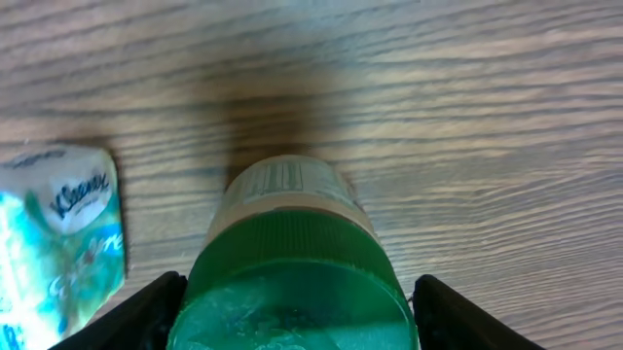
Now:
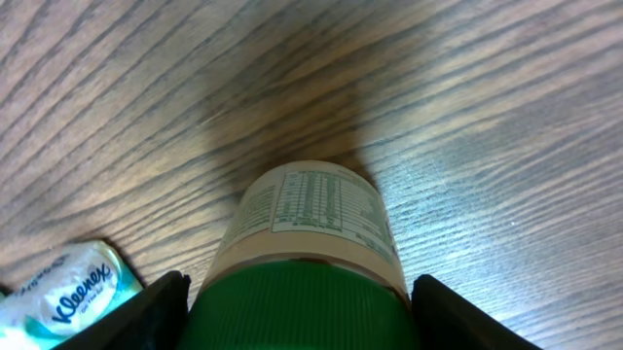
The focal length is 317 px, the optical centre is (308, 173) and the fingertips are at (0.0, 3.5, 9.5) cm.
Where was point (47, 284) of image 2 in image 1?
[48, 167]
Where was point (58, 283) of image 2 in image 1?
[62, 171]
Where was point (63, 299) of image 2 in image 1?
[65, 190]
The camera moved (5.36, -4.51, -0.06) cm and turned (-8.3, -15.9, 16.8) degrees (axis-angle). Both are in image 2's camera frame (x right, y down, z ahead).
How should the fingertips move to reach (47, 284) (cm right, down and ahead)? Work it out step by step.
Same point in image 1: (48, 167)
Lens distortion: small
With the camera's turn undone = (48, 167) rotated by (8.3, 15.9, -16.8) degrees = (171, 178)
Parallax in x = 171 - 47 = 124 px
Pixels from centre = 171 - 308 = -137 px
Depth = (focal length * move right - pixels from centre * move ahead) / parallax = (317 * 5.36 - (-137) * (-0.06)) / 124 = (1699.12 - 8.22) / 124 = 1690.9 / 124 = 13.6 cm
Right of the camera: about -11.4 cm
Down from the camera: about 4.8 cm
Offset = (right, down, depth) - fingertips = (-11.4, 4.8, 13.6) - (0.0, 3.5, 9.5) = (-11.4, 1.3, 4.1) cm
Between the fingers? no
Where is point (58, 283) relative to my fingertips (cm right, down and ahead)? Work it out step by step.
Same point in image 1: (62, 171)
Lens distortion: small
With the camera's turn undone = (62, 171) rotated by (8.3, 15.9, -16.8) degrees = (182, 178)
Parallax in x = 182 - 58 = 124 px
Pixels from centre = 182 - 308 = -126 px
Depth = (focal length * move right - pixels from centre * move ahead) / parallax = (317 * 5.36 - (-126) * (-0.06)) / 124 = (1699.12 - 7.56) / 124 = 1691.56 / 124 = 13.6 cm
Right of the camera: about -10.9 cm
Down from the camera: about 4.8 cm
Offset = (right, down, depth) - fingertips = (-10.9, 4.8, 13.6) - (0.0, 3.5, 9.5) = (-10.9, 1.3, 4.1) cm
Between the fingers? no
